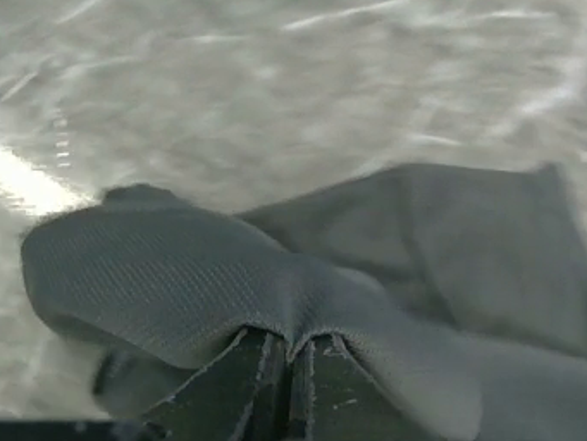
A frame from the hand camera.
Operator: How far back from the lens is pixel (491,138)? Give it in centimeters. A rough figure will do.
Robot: 36
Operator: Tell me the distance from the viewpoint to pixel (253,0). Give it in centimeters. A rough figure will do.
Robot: 32
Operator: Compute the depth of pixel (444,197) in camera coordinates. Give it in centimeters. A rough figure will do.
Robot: 35
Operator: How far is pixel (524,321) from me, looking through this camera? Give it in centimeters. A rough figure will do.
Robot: 35
